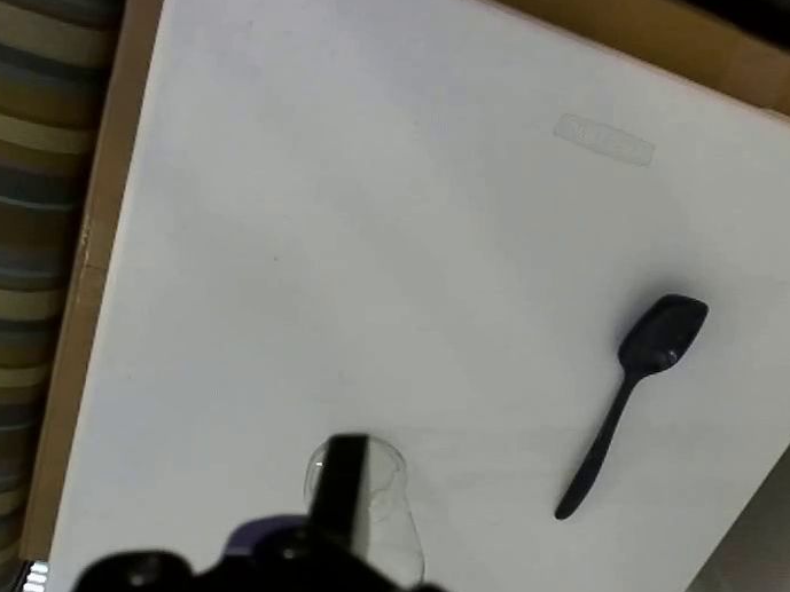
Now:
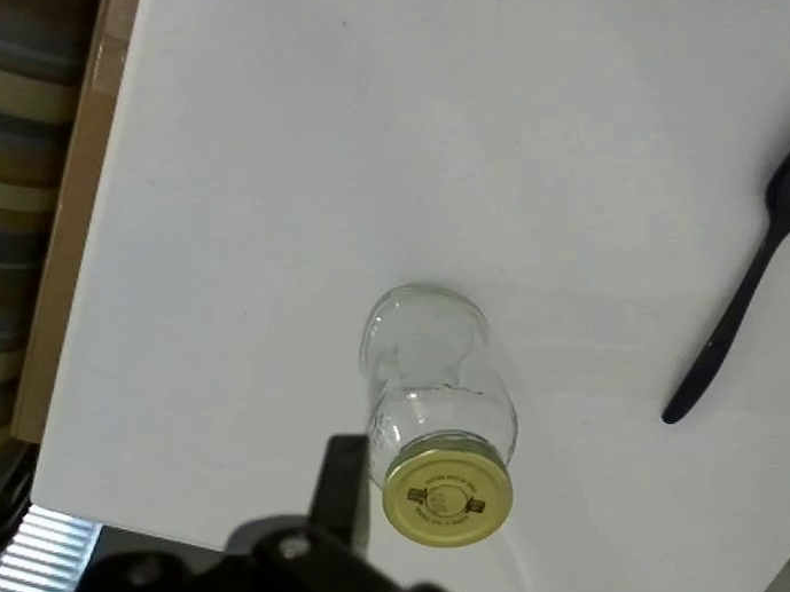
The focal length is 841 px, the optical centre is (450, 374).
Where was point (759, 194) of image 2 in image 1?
[613, 354]
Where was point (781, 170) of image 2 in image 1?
[627, 339]
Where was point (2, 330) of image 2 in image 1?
[6, 475]
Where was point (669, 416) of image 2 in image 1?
[559, 514]
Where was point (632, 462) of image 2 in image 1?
[532, 549]
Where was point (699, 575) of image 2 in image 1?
out of view
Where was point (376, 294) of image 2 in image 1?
[313, 443]
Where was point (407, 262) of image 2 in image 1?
[336, 418]
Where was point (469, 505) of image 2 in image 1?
out of view
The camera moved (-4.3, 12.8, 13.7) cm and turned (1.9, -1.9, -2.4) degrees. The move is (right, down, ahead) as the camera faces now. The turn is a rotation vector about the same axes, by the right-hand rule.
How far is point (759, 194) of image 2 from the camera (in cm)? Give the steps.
Match in image 1: (613, 354)
Lens distortion: small
Corrected for the turn = (613, 354) rotated by (-1.9, 1.9, 2.4) degrees = (642, 389)
Disparity in y = 389 − 194 = 195 px
Pixels from centre = 389 − 374 = 15 px
Depth = (focal length × move down − pixels from centre × move ahead) / disparity = (841 × 12.8 − 15 × 13.7) / 195 = (10764.8 − 205.5) / 195 = 10559.3 / 195 = 54.2 cm
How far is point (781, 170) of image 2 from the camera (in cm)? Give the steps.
Match in image 1: (627, 339)
Lens distortion: small
Corrected for the turn = (627, 339) rotated by (-1.9, 1.9, 2.4) degrees = (657, 375)
Disparity in y = 375 − 170 = 205 px
Pixels from centre = 375 − 374 = 1 px
Depth = (focal length × move down − pixels from centre × move ahead) / disparity = (841 × 12.8 − 1 × 13.7) / 205 = (10764.8 − 13.7) / 205 = 10751.1 / 205 = 52.4 cm
